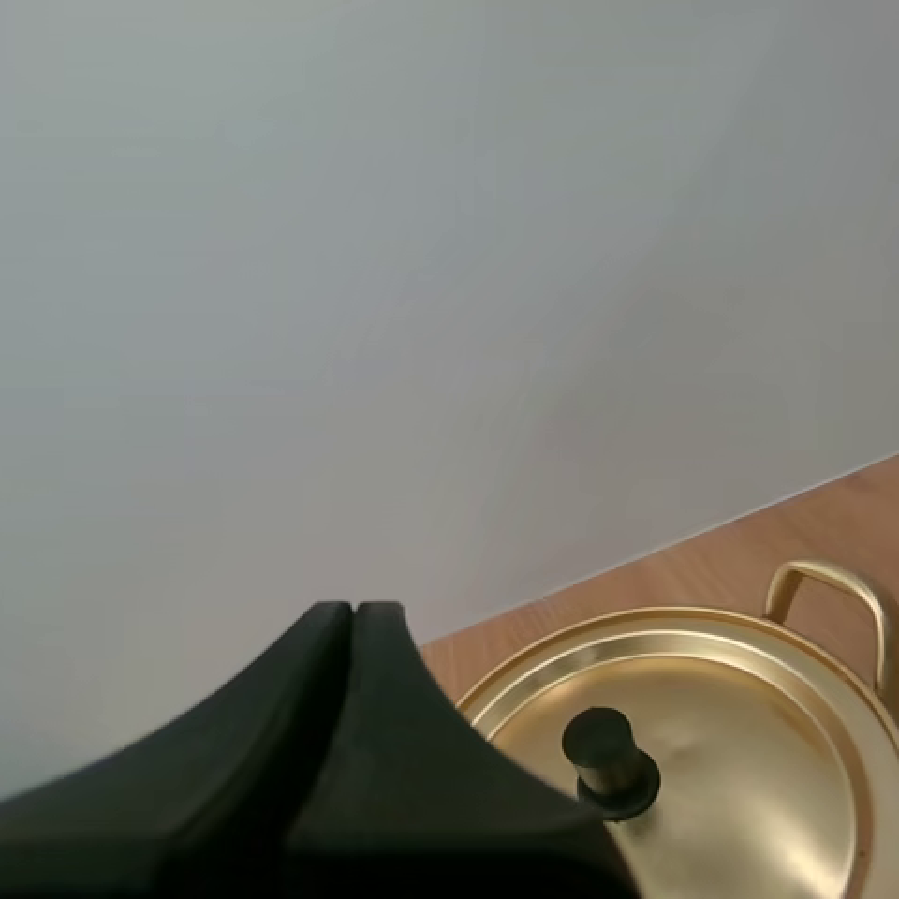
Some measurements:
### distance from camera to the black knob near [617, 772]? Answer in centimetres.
~21.9 centimetres

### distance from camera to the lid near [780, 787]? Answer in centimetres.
~22.3 centimetres

